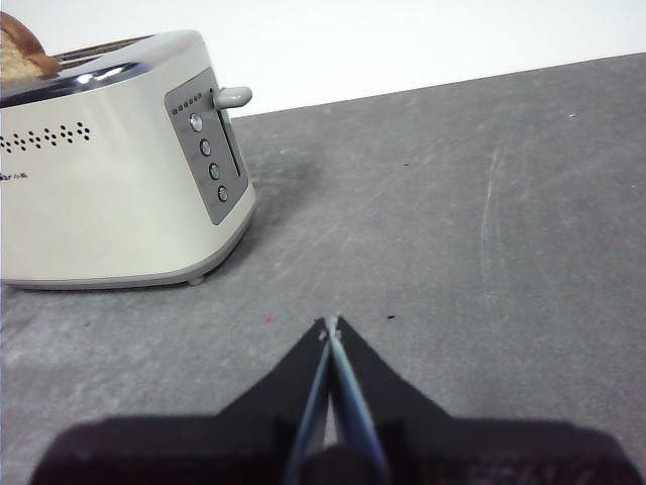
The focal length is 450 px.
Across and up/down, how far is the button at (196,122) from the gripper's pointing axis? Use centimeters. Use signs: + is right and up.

[-10.6, 2.9]

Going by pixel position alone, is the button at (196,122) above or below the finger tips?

above

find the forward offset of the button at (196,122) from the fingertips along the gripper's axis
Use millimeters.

263

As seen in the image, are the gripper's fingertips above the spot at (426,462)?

yes

